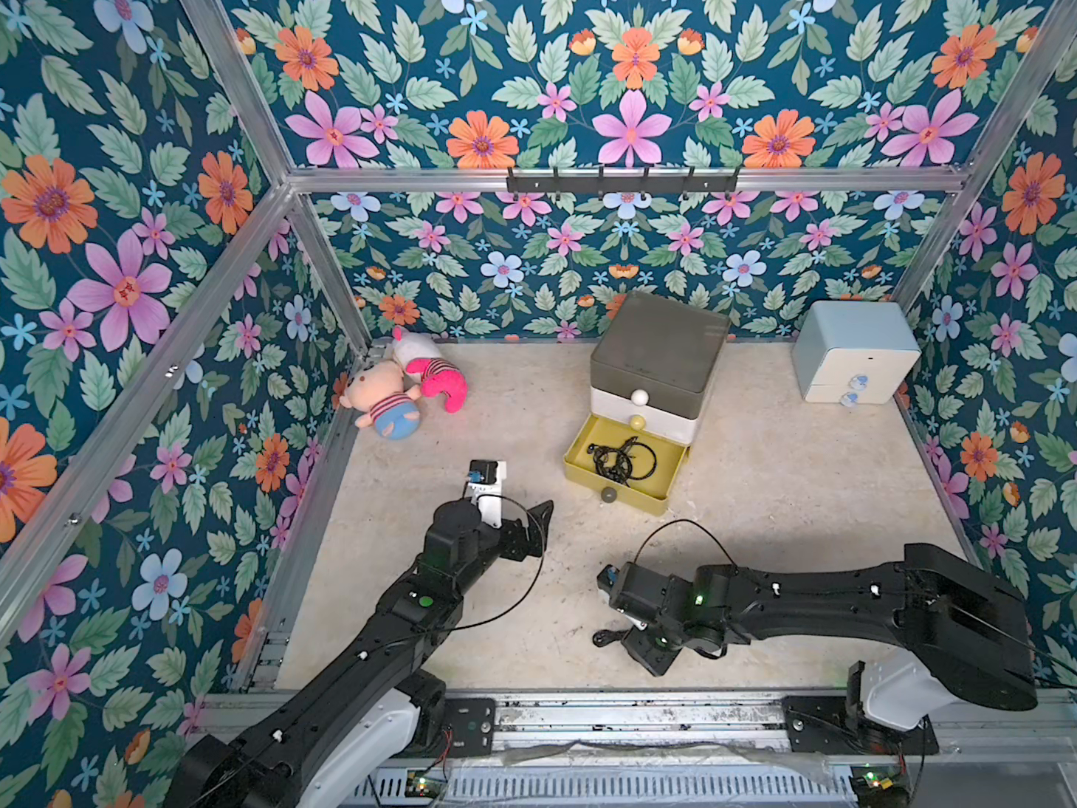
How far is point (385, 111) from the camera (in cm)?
87.0
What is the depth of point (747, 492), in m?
0.992
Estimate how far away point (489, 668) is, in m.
0.815
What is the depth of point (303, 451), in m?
1.053
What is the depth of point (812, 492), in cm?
98.9
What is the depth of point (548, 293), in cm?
116.9
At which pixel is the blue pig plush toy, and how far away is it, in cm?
(376, 387), 105.3 cm
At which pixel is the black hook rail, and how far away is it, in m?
(557, 185), 0.936 m
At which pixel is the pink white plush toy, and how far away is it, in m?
(422, 359), 1.067 m
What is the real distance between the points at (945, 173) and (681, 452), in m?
0.672
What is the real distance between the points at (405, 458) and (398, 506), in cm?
10.4
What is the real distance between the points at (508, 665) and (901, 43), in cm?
109.1
